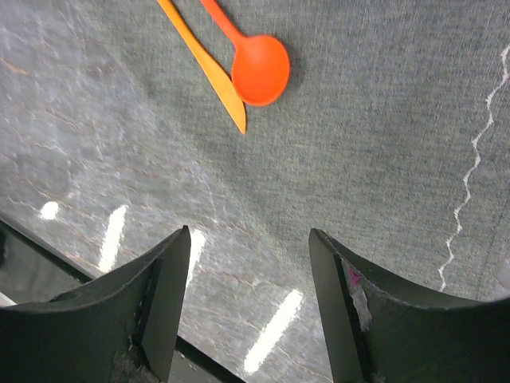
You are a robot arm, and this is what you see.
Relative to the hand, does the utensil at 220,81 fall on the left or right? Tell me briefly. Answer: Left, I think.
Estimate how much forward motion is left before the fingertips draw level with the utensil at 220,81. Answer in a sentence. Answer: I'd say 11.9 cm.
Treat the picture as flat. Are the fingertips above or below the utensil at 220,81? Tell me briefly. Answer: In the picture, the fingertips are below the utensil at 220,81.
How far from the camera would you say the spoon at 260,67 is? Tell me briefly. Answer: Depth: 19.6 cm.
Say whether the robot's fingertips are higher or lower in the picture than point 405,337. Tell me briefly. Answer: The robot's fingertips are higher in the picture.
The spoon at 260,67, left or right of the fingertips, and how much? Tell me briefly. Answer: Just about 0.7 cm right.
